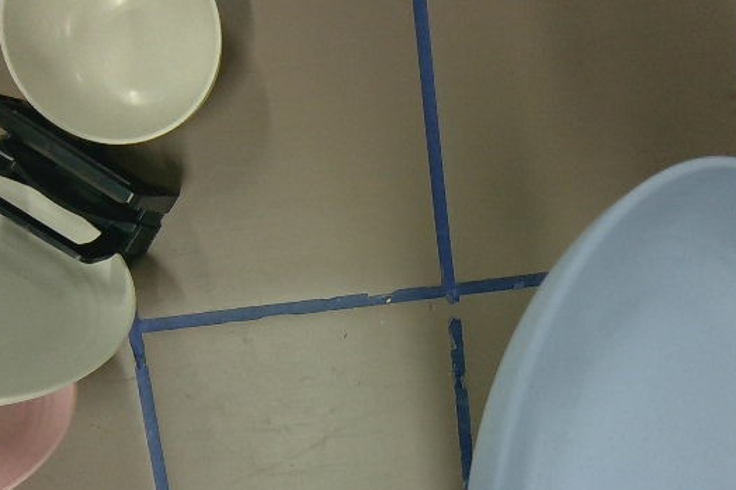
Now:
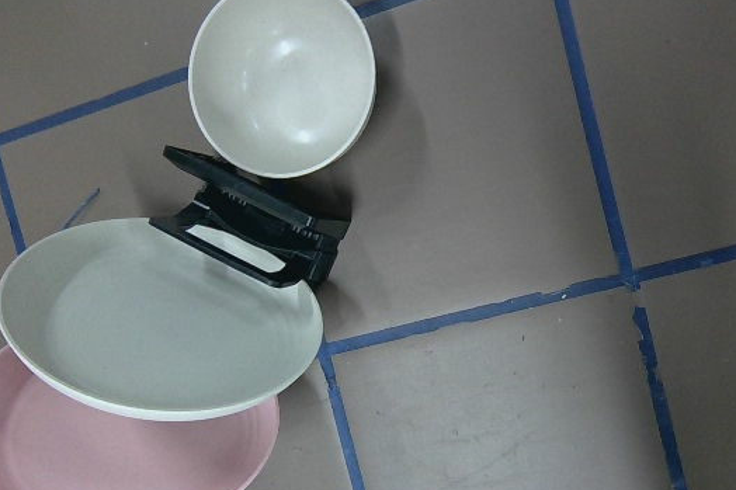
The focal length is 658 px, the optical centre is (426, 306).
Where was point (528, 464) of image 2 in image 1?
[336, 456]
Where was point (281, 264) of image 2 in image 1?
[94, 233]
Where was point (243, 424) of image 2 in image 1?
[33, 403]
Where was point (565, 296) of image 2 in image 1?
[389, 301]
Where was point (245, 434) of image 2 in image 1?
[34, 412]
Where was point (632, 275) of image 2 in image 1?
[453, 288]
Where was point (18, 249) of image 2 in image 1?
out of view
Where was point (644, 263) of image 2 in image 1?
[465, 278]
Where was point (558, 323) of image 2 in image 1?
[379, 325]
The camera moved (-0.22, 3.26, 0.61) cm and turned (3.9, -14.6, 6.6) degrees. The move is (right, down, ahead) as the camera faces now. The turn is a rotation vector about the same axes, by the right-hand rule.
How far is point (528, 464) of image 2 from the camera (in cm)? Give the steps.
Same point in image 1: (336, 456)
Lens distortion: small
Without the rotation = (336, 456) rotated by (-3.9, 14.6, -6.6) degrees = (525, 504)
Parallax in y = 504 − 464 = 40 px
Pixels from centre = 504 − 306 = 198 px
Depth = (focal length × move down − pixels from centre × move ahead) / parallax = (658 × 3.26 − 198 × 0.61) / 40 = (2145.08 − 120.78) / 40 = 2024.3 / 40 = 50.6 cm
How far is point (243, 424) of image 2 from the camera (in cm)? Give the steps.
Same point in image 1: (33, 403)
Lens distortion: small
Without the rotation = (33, 403) rotated by (-3.9, 14.6, -6.6) degrees = (245, 468)
Parallax in y = 468 − 424 = 44 px
Pixels from centre = 468 − 306 = 162 px
Depth = (focal length × move down − pixels from centre × move ahead) / parallax = (658 × 3.26 − 162 × 0.61) / 44 = (2145.08 − 98.82) / 44 = 2046.26 / 44 = 46.5 cm
